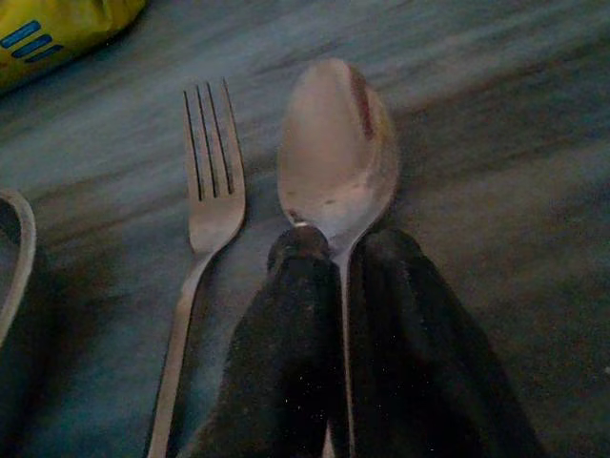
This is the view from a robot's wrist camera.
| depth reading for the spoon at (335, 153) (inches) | 4.7 |
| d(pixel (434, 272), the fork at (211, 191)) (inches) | 3.2 |
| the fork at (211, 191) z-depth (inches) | 5.2 |
